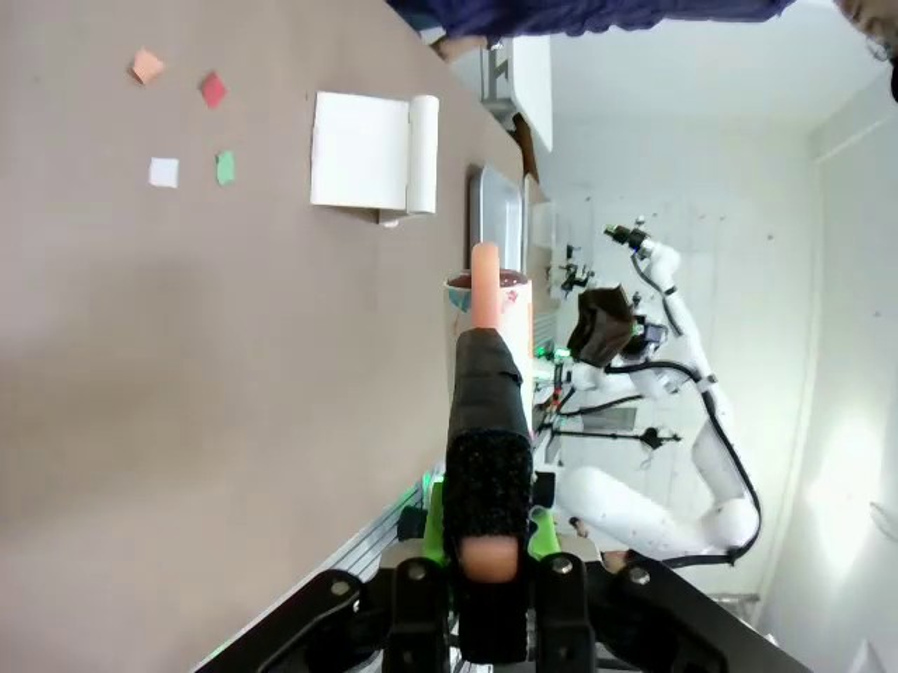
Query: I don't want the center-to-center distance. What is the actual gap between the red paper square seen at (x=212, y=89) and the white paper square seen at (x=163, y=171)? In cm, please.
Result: 5
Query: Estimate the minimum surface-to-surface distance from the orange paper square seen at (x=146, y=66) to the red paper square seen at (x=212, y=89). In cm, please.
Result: 4
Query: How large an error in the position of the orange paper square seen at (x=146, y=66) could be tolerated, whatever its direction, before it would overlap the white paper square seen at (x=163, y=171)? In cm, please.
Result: 5
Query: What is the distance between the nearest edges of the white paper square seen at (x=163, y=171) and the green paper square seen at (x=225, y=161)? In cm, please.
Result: 4
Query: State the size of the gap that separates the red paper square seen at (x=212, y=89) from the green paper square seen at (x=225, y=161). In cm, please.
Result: 3
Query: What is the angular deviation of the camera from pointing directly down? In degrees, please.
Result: 71
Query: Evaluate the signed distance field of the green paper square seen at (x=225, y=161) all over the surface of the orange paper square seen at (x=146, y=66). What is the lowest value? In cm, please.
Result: 8
